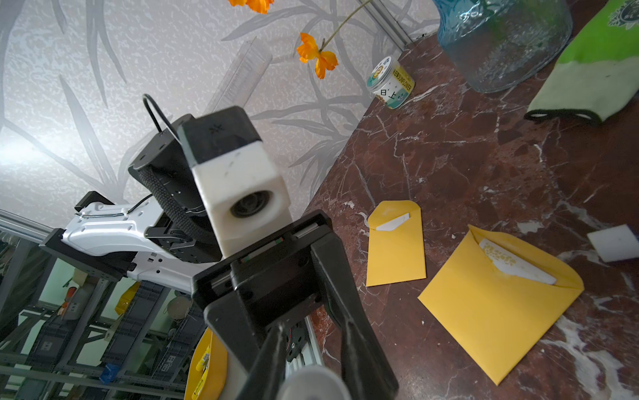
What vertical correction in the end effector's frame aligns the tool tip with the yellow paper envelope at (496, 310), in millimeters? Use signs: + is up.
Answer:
-112
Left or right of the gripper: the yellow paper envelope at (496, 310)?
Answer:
right
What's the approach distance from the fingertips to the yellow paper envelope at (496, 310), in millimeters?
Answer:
102
